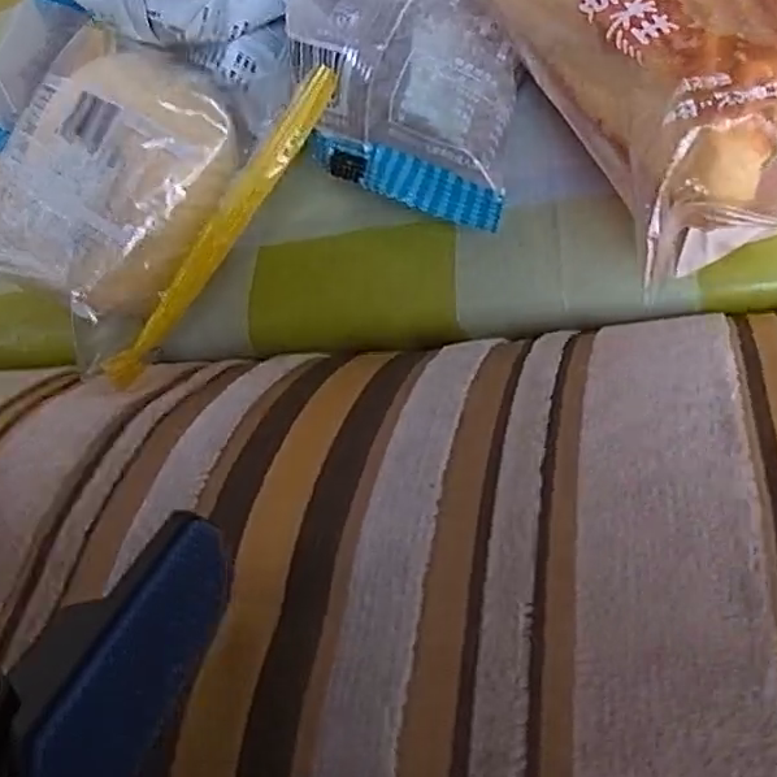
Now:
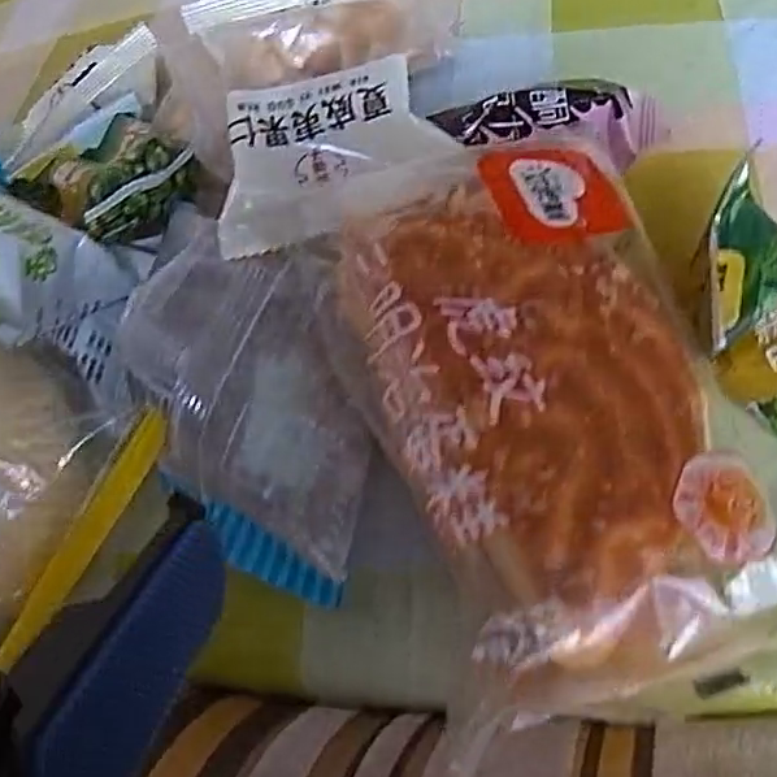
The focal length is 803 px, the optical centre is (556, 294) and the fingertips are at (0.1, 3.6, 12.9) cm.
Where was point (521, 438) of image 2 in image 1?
out of view
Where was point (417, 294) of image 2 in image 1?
out of view
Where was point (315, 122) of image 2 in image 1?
out of view
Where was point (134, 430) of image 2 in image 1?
[303, 91]
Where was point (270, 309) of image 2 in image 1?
out of view
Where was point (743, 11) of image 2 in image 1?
out of view
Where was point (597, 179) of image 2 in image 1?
out of view
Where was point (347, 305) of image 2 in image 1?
out of view
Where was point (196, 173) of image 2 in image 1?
out of view
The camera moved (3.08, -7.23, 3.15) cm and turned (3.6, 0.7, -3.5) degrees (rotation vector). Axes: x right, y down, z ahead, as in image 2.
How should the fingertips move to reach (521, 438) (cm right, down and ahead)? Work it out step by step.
Same point in image 1: out of view, so can't triangulate
Depth by eye ≈ 12.6 cm
Right of the camera = (x − centre x) × depth ÷ focal length = (521 − 556) × 12.6 ÷ 803 = -0.5 cm
Down from the camera = (y − centre y) × depth ÷ focal length = (438 − 294) × 12.6 ÷ 803 = 2.3 cm
From the fingertips = (right, down, depth) − fingertips = (-0.5, 2.3, 12.6) − (0.1, 3.6, 12.9) = (-0.6, -1.3, -0.3) cm
Would closing now pinch that exact spot? maybe
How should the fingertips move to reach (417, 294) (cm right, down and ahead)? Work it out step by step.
Same point in image 1: out of view, so can't triangulate
Depth by eye ≈ 13.9 cm
Right of the camera = (x − centre x) × depth ÷ focal length = (417 − 556) × 13.9 ÷ 803 = -2.4 cm
Down from the camera = (y − centre y) × depth ÷ focal length = (294 − 294) × 13.9 ÷ 803 = 0.0 cm
From the fingertips = (right, down, depth) − fingertips = (-2.4, 0.0, 13.9) − (0.1, 3.6, 12.9) = (-2.5, -3.6, 1.0) cm
Would closing now pinch that exact spot? no
